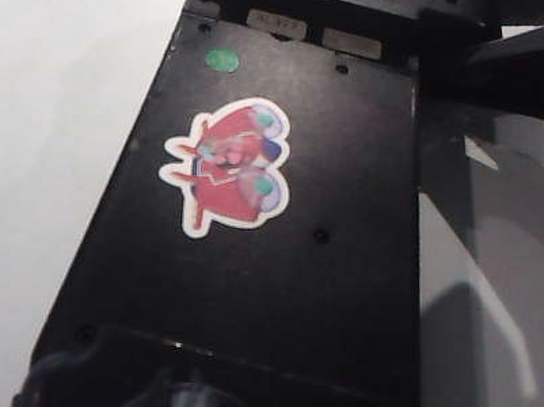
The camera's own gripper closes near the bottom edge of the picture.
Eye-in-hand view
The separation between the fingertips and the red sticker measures 7.4 cm.
